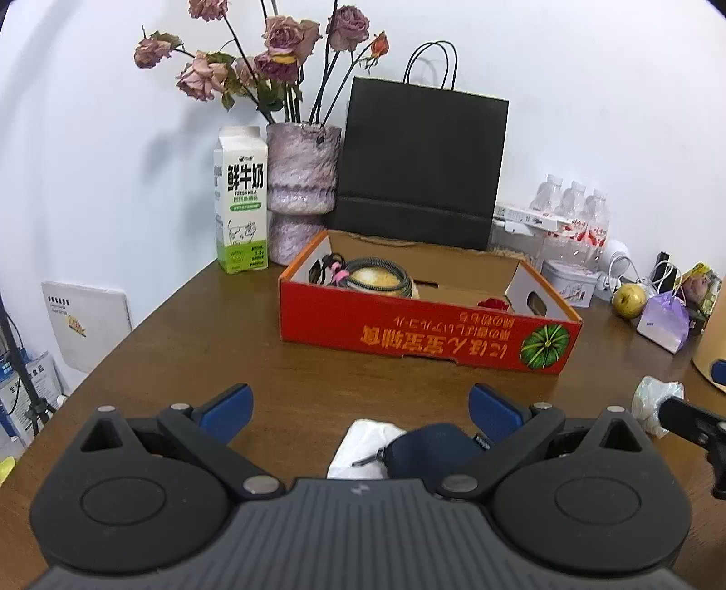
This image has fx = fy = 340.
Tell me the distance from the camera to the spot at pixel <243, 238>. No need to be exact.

50 cm

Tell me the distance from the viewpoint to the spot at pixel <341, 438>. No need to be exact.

25 cm

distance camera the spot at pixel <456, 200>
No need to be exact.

50 cm

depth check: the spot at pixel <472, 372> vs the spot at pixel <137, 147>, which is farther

The spot at pixel <137, 147>

